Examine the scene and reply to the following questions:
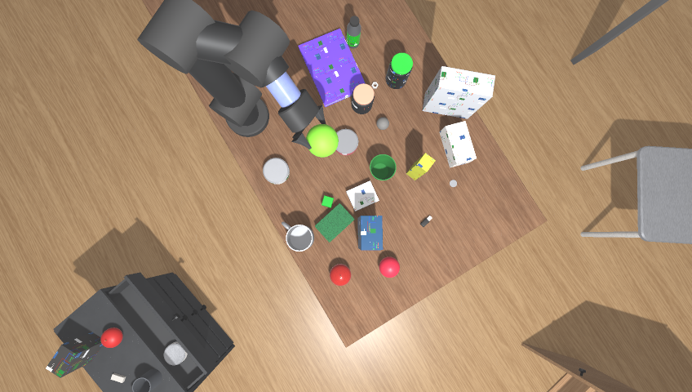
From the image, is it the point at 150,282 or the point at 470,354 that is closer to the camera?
the point at 150,282

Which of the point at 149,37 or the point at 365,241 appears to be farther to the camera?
the point at 365,241

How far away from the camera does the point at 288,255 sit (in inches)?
85.68

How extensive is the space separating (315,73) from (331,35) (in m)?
0.146

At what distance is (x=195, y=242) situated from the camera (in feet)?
7.128

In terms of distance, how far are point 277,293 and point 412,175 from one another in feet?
3.973

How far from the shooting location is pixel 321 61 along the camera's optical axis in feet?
4.396

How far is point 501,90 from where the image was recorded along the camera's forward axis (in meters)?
2.294

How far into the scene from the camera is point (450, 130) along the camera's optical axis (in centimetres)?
126.2

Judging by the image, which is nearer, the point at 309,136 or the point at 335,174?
the point at 309,136

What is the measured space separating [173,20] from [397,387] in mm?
2033

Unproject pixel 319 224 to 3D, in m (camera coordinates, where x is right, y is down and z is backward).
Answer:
(-0.086, 0.094, -1.268)

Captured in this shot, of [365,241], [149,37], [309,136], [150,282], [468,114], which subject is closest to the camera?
[149,37]

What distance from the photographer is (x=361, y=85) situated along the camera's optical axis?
4.071ft

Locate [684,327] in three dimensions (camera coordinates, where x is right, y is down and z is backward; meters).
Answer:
(1.888, 0.731, -2.184)

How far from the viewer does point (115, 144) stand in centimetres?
221.5

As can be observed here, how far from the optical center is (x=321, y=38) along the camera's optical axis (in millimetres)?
1348

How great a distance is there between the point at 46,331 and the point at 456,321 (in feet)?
7.315

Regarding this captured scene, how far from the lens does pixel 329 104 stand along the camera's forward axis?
4.382 ft

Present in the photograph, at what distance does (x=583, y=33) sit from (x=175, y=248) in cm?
268.4

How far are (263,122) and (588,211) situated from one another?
6.357 feet

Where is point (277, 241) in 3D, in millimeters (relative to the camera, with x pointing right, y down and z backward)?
(-380, 253, -2182)

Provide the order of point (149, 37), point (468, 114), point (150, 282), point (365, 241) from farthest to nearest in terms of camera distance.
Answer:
point (150, 282) → point (468, 114) → point (365, 241) → point (149, 37)
